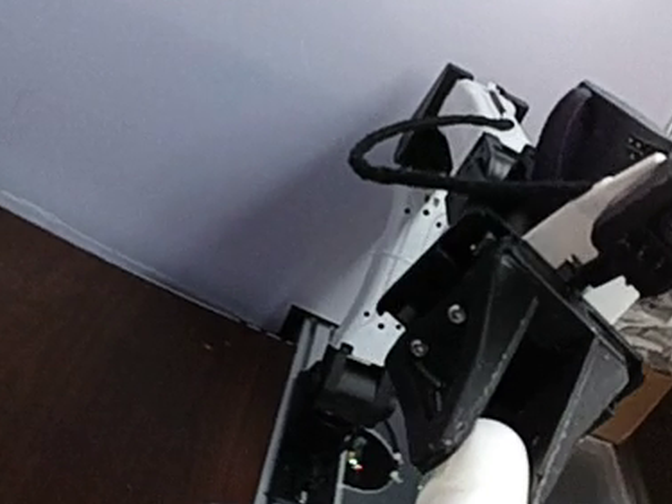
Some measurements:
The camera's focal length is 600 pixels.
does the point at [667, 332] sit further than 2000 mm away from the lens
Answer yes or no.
no
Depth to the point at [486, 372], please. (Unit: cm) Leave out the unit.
17.4
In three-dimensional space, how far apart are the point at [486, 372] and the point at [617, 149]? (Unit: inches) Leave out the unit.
5.6
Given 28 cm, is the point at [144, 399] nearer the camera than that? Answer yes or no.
no
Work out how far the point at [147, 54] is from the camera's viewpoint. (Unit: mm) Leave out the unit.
691
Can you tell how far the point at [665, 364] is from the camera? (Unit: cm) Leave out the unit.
80.5
